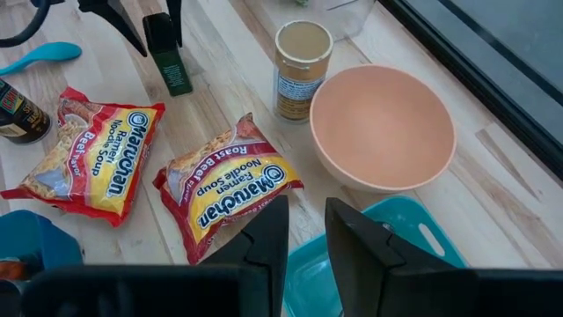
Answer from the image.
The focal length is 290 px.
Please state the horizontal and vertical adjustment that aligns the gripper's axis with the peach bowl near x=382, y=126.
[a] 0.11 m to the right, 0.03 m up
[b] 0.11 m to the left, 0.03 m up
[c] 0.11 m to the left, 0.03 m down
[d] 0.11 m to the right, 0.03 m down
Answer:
d
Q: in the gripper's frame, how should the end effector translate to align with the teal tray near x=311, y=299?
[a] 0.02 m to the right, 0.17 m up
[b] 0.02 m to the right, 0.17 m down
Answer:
b
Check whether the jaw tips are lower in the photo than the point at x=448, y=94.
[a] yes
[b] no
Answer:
a
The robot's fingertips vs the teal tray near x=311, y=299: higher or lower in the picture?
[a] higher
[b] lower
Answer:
a
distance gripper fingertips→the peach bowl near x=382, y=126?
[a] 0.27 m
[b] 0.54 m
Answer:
a
